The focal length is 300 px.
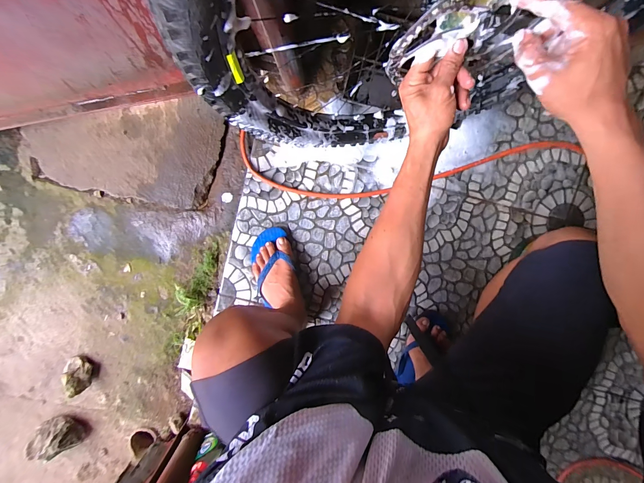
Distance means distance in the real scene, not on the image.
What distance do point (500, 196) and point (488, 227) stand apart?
8.3 centimetres

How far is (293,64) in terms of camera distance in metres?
0.59

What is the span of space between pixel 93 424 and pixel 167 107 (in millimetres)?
879

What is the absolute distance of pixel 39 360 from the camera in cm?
81.9

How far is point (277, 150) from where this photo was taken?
72.8cm

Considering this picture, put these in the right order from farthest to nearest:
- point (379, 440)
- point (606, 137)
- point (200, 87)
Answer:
1. point (200, 87)
2. point (606, 137)
3. point (379, 440)

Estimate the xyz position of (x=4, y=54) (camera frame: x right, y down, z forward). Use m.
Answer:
(-0.489, -0.288, 0.465)

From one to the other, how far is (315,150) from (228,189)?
242 mm

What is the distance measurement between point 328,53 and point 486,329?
2.224 feet

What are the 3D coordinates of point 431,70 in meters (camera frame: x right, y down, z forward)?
(0.144, -0.226, 0.399)

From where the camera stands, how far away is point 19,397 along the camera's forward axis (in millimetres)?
830

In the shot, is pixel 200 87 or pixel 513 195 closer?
pixel 200 87

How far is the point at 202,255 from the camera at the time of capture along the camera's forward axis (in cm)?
78.0

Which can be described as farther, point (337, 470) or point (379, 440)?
point (379, 440)

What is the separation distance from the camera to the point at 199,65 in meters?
0.34

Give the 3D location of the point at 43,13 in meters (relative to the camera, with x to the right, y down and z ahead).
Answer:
(-0.370, -0.303, 0.402)

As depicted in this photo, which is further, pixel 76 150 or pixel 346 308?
pixel 76 150

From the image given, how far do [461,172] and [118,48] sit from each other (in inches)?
29.23

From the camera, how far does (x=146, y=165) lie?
749mm

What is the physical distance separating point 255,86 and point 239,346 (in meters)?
0.36

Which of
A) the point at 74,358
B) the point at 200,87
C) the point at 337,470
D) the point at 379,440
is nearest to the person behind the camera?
the point at 337,470

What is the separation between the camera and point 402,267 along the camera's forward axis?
38.5cm

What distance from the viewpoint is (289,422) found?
0.812 feet
